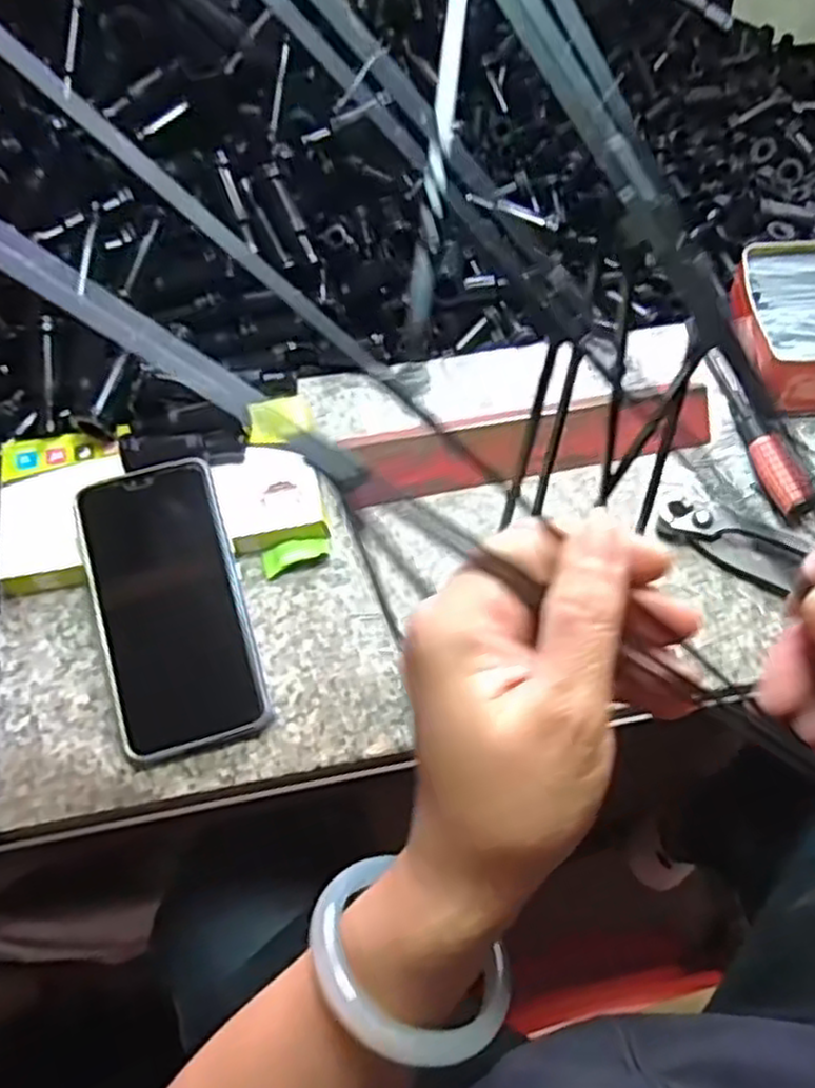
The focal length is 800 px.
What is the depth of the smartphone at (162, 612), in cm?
42.9
